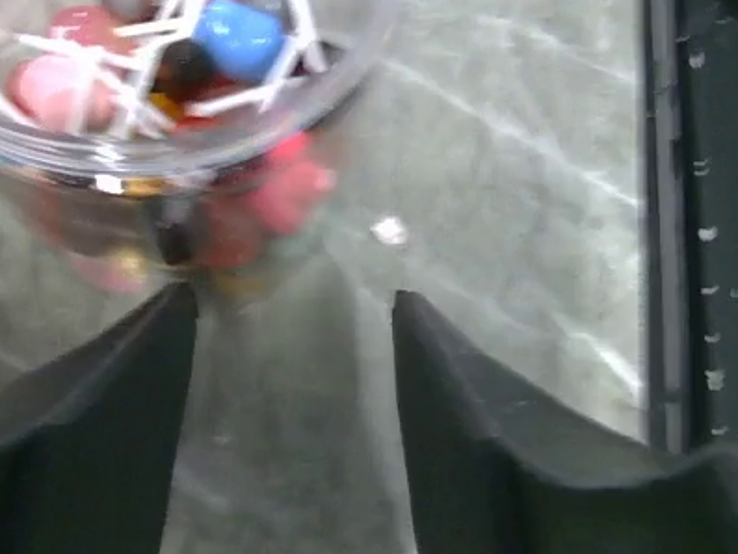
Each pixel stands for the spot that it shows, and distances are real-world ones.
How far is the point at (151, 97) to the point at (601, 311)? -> Approx. 13.0 cm
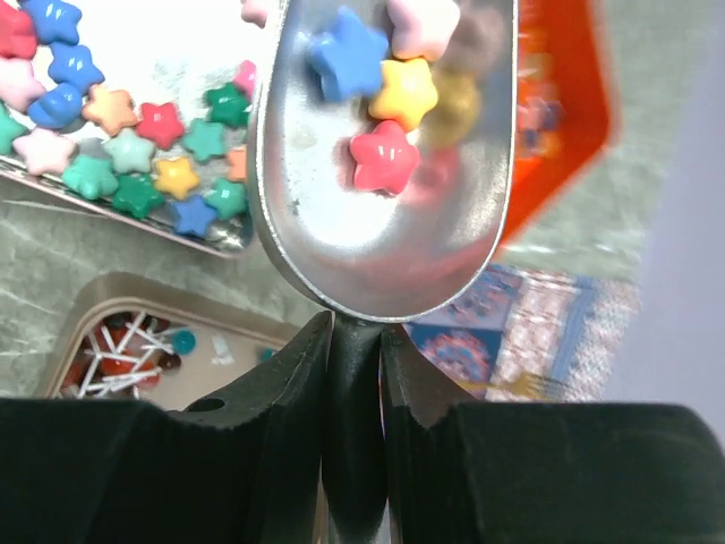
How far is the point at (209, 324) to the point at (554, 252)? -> Approx. 34.2 cm
